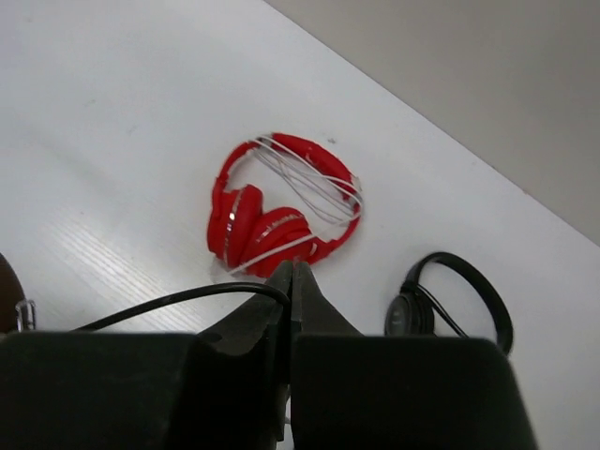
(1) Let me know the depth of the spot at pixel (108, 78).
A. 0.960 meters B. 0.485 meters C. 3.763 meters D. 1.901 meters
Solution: B.
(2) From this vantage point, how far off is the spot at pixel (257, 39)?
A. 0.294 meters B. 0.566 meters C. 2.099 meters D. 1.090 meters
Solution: B.
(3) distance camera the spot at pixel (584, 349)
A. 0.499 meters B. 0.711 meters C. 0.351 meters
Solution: A.
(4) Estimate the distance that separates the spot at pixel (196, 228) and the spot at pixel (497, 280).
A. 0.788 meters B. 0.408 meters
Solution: B.
